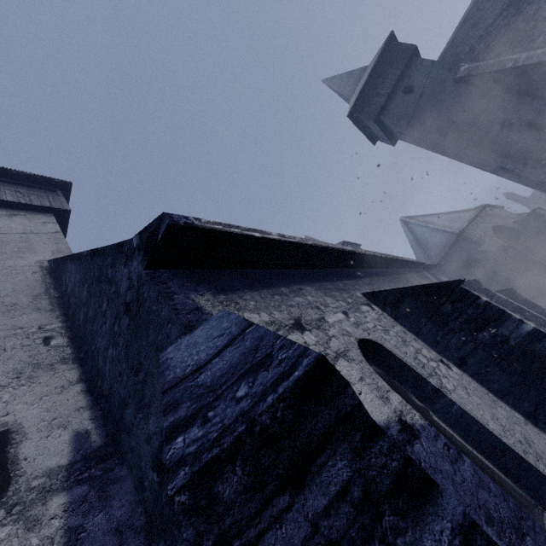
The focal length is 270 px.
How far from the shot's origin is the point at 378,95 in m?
15.0

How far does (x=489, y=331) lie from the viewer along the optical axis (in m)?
4.40

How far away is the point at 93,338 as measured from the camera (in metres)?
4.15

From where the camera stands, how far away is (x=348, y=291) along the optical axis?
5.52 metres

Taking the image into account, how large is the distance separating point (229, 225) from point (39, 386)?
354cm

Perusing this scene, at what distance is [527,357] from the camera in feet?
13.5

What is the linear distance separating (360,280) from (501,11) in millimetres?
14870

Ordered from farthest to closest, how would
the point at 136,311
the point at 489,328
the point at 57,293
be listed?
1. the point at 57,293
2. the point at 489,328
3. the point at 136,311

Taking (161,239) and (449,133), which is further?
(449,133)

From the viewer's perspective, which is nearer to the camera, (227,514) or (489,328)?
(227,514)

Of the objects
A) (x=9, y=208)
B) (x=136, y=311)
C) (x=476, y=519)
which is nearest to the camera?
(x=476, y=519)

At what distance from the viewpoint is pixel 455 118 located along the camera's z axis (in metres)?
12.9

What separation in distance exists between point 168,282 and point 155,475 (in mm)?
2082

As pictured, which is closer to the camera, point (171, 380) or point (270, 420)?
point (270, 420)

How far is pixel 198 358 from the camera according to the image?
178 cm

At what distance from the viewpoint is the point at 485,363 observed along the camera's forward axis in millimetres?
4449

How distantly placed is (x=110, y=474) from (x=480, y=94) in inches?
702

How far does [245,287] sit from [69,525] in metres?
3.12

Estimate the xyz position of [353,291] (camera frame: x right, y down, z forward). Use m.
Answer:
(1.67, 0.38, 5.66)

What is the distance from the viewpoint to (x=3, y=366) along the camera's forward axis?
3859mm

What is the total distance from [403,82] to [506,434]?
54.9ft

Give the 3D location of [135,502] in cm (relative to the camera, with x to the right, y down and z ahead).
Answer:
(-162, 270, 322)

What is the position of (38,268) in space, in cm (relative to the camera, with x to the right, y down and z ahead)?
(-496, -10, 578)
